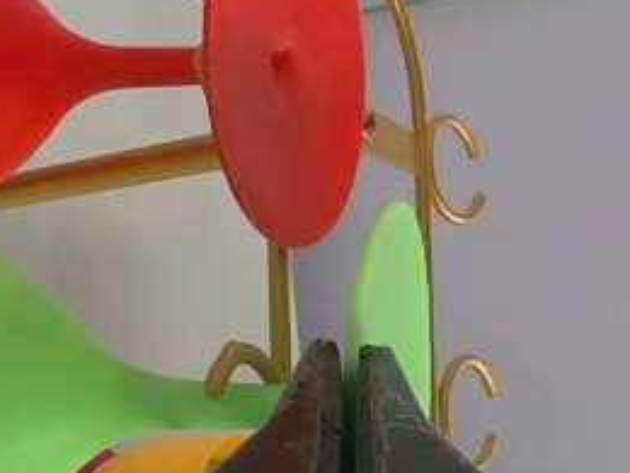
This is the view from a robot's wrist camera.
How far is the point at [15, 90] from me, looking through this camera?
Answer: Roughly 20.6 centimeters from the viewpoint.
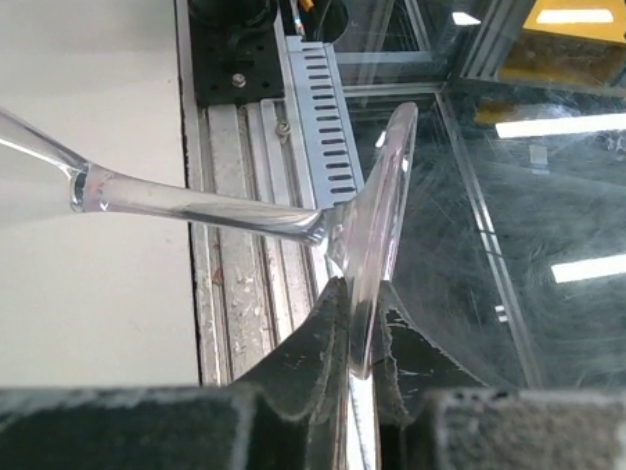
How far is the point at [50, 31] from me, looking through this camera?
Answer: Roughly 45.8 centimeters from the viewpoint.
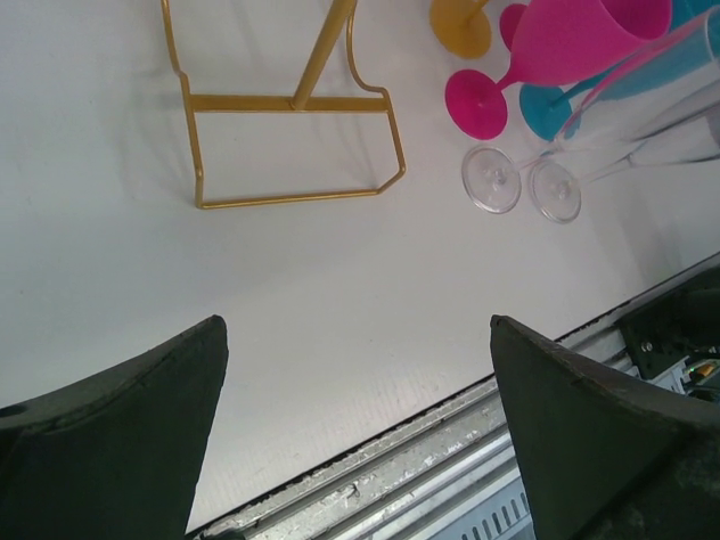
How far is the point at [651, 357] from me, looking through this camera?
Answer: Roughly 46.5 centimeters from the viewpoint.
